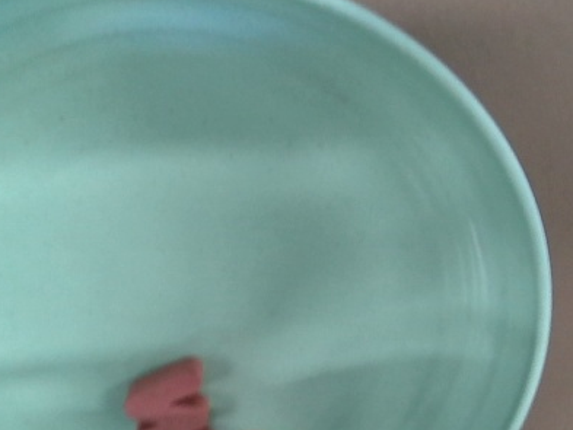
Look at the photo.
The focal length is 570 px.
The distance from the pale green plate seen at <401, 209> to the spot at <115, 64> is 8.2 centimetres.
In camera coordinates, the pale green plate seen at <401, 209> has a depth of 15.6 centimetres.
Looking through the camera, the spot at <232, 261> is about 16.0 centimetres away.
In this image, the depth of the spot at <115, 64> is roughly 13.7 centimetres.
